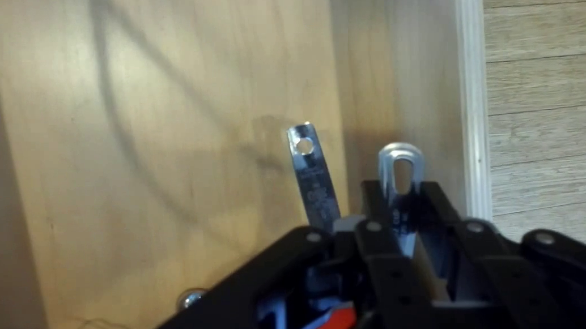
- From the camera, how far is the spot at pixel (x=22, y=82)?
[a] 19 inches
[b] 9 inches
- b
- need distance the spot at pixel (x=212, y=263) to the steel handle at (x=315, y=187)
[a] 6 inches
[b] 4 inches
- b
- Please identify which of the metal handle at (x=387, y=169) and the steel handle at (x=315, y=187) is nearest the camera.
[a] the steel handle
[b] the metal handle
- b
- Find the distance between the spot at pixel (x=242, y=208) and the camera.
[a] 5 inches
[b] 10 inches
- b
